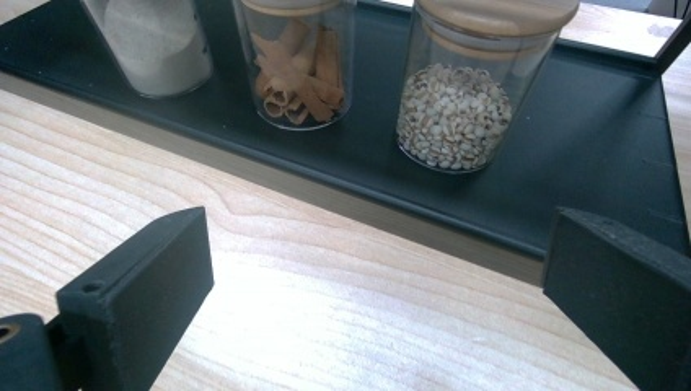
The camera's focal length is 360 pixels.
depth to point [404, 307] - 16.3 cm
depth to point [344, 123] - 21.8 cm
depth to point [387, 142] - 20.9 cm
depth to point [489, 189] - 18.9 cm
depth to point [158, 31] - 20.0 cm
